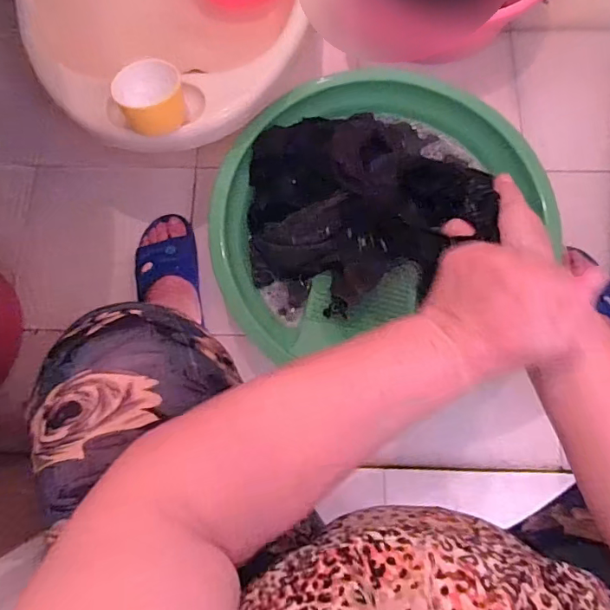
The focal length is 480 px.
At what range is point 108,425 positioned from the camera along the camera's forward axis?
335 mm

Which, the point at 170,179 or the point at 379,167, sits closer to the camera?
the point at 379,167

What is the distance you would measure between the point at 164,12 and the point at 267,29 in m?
0.207

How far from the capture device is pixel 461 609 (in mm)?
289

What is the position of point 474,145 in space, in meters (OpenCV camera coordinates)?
(0.266, -0.255, 0.736)

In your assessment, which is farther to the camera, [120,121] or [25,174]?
[25,174]

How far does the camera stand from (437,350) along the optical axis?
347mm

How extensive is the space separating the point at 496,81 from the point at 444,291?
73.0 cm

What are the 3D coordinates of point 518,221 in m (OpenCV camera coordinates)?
(0.181, -0.074, 0.410)

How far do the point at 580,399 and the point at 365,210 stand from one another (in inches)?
14.56

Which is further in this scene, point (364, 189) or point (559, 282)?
point (364, 189)

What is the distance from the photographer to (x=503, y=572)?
0.310m

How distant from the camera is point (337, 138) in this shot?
0.656m

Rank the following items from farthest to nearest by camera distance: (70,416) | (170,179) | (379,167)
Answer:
(170,179)
(379,167)
(70,416)

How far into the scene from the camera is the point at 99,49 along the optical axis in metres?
0.717

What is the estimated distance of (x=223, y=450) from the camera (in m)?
0.285

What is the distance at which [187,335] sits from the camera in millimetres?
391

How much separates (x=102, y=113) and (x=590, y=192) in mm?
823

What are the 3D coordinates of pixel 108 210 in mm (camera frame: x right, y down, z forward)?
(-354, -176, 846)

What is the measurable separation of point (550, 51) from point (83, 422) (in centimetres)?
99.0

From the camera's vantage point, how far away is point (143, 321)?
377 millimetres

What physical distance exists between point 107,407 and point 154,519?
0.343 ft

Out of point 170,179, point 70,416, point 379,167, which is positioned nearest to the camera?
point 70,416
